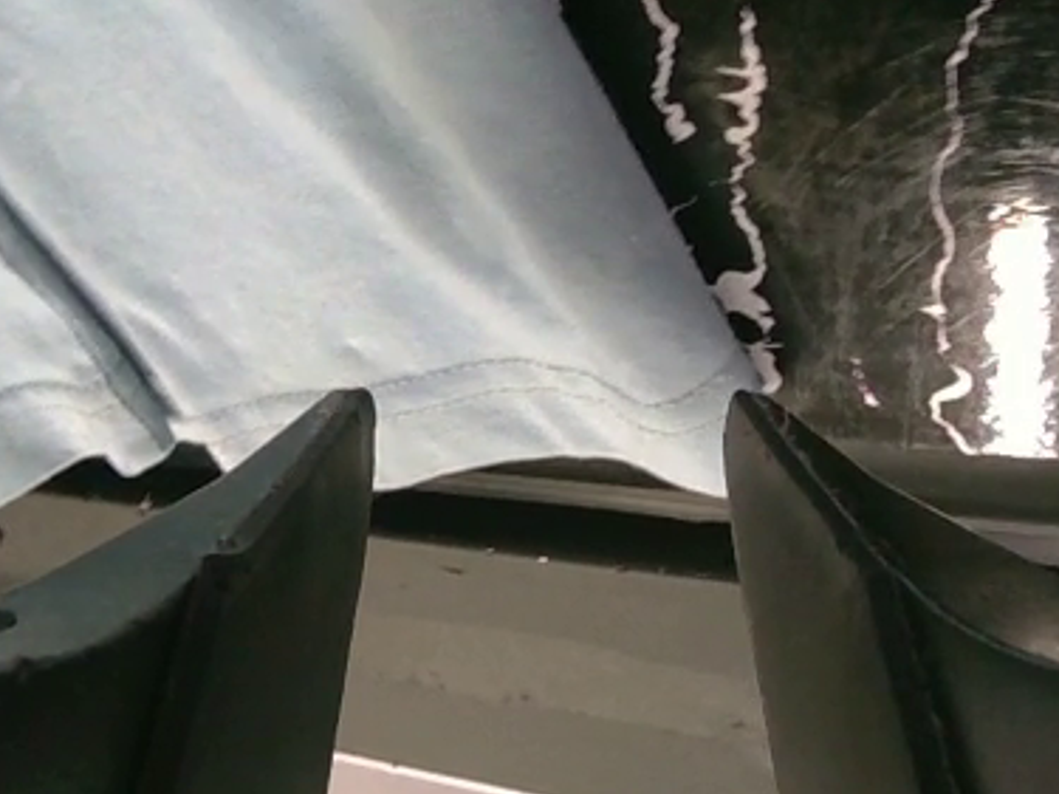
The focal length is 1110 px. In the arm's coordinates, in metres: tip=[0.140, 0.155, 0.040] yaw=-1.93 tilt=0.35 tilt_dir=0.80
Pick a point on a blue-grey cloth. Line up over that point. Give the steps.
Blue-grey cloth: at (117, 94)
Where the gripper would land: (593, 313)
Error right in the picture ≈ -0.085 m
Error up in the picture ≈ 0.015 m
Picture right, in the arm's axes = (cos(yaw), sin(yaw)) = (cos(-1.93), sin(-1.93)) = (-0.352, -0.936)
Picture up, in the arm's axes = (-sin(yaw), cos(yaw)) = (0.936, -0.352)
Move = error right × picture right + error up × picture up = -0.085 × (-0.352, -0.936) + 0.015 × (0.936, -0.352) = (0.044, 0.074) m
Goal = tip + move = (0.140, 0.155) + (0.044, 0.074) = (0.184, 0.229) m
Length of the move = √(0.044² + 0.074²) = 0.086 m
Already lined up (within 0.02 m)? 0.086 ≥ 0.02, so no
